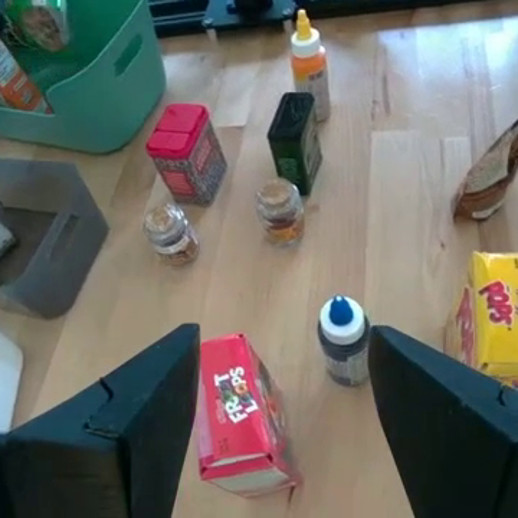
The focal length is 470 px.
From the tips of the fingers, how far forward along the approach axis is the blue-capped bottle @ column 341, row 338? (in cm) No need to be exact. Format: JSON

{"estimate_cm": 16}

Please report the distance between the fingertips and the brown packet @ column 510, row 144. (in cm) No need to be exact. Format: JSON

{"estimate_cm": 31}

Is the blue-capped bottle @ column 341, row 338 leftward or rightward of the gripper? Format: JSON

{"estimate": "right"}

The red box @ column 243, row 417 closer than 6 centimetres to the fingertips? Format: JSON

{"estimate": false}

